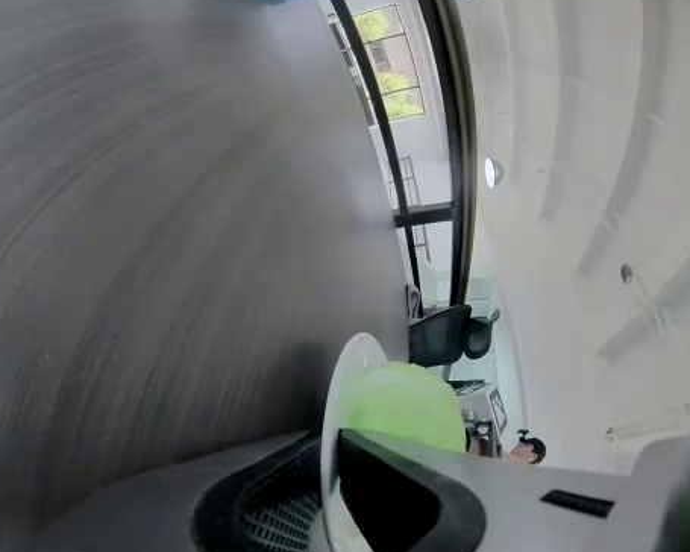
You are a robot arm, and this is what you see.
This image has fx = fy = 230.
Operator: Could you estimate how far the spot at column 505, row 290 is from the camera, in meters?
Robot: 3.436 meters.
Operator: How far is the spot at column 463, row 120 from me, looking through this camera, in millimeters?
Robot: 473 millimeters.
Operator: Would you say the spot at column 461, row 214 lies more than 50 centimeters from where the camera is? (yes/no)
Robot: Yes.
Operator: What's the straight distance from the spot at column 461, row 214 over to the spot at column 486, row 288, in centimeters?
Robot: 373.9 centimeters.
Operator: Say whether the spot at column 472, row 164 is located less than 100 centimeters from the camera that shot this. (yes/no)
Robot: Yes.
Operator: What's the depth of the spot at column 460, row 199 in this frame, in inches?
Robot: 25.7 inches.
